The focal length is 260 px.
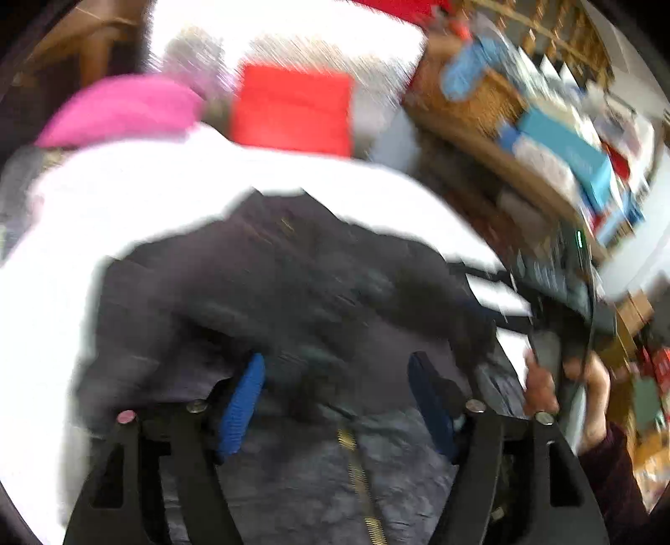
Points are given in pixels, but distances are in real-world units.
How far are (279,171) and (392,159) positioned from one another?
752mm

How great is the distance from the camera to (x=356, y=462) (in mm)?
196

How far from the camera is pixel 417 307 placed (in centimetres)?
34.1

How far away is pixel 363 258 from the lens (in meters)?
0.380

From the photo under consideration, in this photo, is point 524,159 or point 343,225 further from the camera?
point 524,159

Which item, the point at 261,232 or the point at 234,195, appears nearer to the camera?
the point at 261,232

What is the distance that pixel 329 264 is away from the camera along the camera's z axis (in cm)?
35.1

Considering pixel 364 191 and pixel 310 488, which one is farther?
pixel 364 191

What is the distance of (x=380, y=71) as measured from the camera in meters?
0.711

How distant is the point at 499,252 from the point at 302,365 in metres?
0.883

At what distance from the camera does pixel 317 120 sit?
2.297ft

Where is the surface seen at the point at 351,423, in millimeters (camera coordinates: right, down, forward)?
(17, 130, 222)

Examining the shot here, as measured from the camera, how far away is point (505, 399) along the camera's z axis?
0.280 m

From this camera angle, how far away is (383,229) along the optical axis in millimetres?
504

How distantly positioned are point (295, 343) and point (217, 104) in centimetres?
91.0

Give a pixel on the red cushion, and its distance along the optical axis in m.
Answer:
(292, 109), 0.664 m

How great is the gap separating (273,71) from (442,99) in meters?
0.562

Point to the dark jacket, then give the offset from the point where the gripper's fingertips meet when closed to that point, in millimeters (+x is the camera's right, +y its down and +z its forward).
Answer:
(292, 301), offset (-46, -19, 160)

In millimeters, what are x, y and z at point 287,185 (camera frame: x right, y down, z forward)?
(-99, -220, 516)
